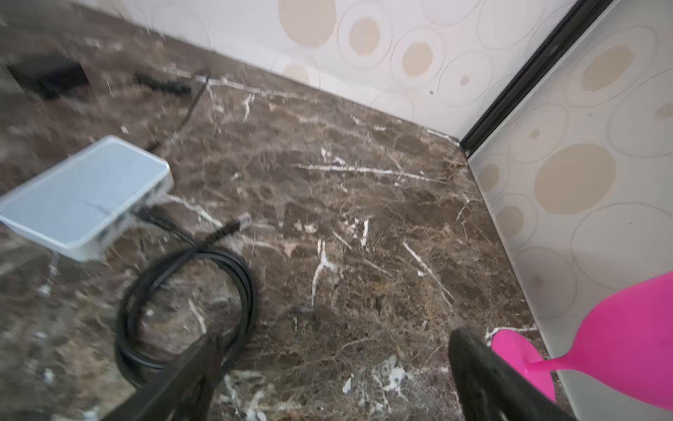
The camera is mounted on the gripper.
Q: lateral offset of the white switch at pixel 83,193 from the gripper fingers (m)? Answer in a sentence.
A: The left-right offset of the white switch at pixel 83,193 with respect to the end effector is 0.215m to the left.
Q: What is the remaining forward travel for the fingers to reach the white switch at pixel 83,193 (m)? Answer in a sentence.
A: The approach-axis offset between the TCP and the white switch at pixel 83,193 is 0.127m.
